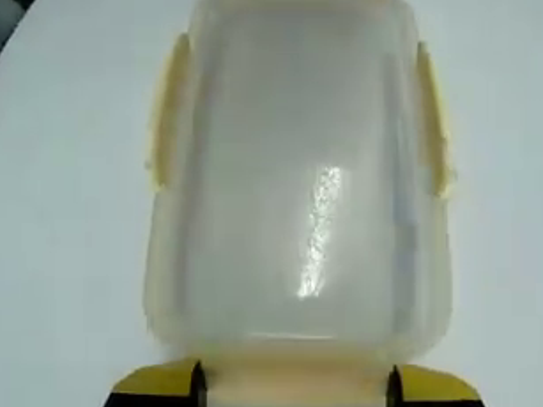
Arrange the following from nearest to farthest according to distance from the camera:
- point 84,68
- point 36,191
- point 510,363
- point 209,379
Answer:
point 209,379
point 510,363
point 36,191
point 84,68

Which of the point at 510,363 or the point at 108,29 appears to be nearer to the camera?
the point at 510,363

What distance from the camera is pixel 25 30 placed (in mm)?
216

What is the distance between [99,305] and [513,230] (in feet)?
0.691

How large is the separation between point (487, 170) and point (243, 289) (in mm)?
142

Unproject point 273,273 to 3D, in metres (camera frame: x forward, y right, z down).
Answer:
(0.138, 0.001, 0.026)

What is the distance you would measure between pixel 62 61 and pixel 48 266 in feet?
0.434

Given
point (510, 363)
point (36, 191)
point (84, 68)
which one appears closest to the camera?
point (510, 363)

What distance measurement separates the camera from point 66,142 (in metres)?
0.185

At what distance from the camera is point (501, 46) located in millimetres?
205

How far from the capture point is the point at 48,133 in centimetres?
18.7

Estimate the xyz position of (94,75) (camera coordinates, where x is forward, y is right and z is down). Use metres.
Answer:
(0.199, -0.108, -0.077)

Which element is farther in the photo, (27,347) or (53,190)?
(53,190)

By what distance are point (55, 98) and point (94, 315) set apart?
0.432ft

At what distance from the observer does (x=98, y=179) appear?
17.8 cm

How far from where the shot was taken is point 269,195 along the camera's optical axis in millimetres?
148

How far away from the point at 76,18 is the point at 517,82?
30.4 centimetres

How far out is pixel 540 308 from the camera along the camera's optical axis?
153mm

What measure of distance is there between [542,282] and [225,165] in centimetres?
17.2

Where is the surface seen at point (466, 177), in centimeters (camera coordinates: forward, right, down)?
(17.6, 10.1, -1.3)

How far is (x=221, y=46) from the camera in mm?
177

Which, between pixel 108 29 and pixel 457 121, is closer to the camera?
pixel 457 121

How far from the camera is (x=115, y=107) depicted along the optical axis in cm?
19.1
